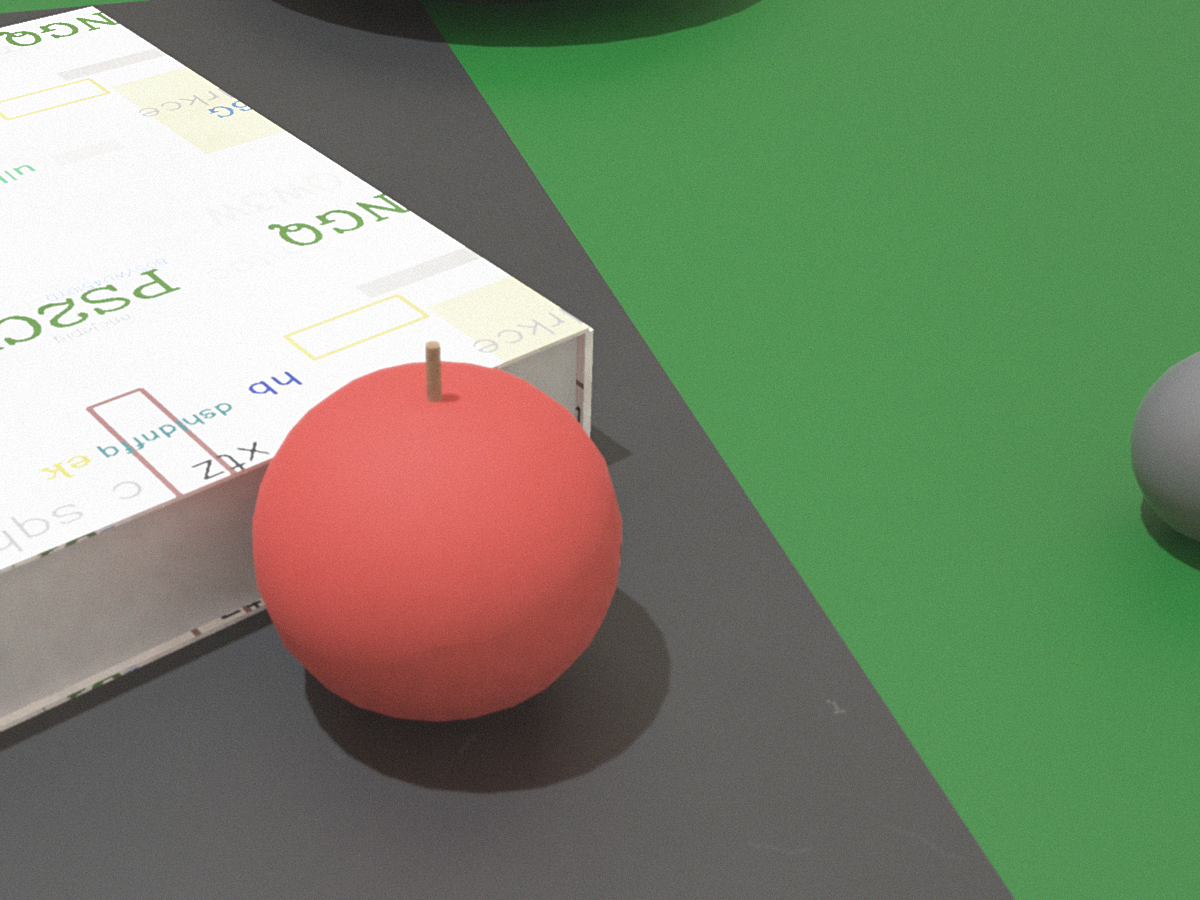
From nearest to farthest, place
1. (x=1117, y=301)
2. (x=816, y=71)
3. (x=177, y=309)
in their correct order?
(x=177, y=309)
(x=1117, y=301)
(x=816, y=71)

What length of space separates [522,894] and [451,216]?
0.740ft

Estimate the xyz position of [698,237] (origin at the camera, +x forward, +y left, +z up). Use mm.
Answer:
(447, -25, 55)

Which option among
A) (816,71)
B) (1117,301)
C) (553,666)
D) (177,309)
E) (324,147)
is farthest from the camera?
(816,71)

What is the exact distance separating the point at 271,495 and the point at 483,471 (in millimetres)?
36

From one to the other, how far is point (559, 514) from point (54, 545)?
8.4 cm

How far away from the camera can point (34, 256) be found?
1.191 feet

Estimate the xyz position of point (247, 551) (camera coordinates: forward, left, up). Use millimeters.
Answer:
(316, 64, -18)

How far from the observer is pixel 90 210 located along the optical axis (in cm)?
38.0

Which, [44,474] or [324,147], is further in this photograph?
[324,147]

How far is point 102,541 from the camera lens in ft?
0.963

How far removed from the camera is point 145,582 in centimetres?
30.4

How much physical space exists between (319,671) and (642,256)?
18.7cm

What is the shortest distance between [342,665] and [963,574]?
128 mm

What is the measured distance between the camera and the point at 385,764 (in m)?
0.292

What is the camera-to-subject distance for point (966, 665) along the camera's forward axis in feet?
1.038

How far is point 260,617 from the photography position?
0.321m

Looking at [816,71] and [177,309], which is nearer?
[177,309]

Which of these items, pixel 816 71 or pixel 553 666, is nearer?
pixel 553 666

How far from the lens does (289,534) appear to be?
27.4 cm

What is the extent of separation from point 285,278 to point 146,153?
0.070 m

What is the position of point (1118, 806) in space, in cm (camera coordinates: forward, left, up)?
(28.9, -8.6, -5.9)

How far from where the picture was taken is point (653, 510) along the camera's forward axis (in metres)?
0.351
